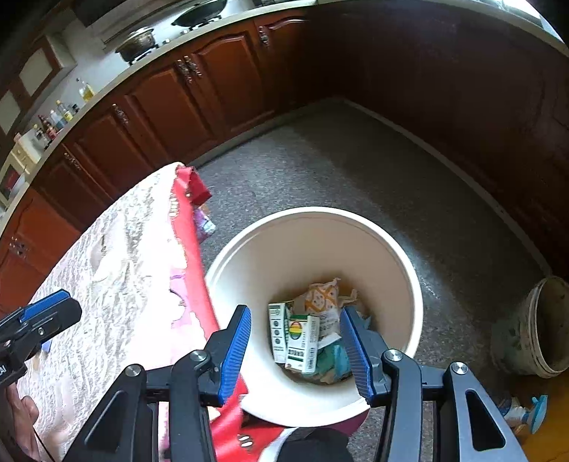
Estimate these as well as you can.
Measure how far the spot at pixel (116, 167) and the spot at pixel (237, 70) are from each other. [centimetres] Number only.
87.7

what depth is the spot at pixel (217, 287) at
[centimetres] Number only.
29.0

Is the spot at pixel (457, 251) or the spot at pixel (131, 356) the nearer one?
spot at pixel (131, 356)

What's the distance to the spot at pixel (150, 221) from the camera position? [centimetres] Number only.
25.1

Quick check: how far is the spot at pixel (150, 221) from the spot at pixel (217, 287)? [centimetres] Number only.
12.4

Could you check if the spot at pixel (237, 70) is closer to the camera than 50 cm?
no

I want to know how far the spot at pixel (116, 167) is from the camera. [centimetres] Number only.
104.9

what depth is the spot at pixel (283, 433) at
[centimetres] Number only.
15.2

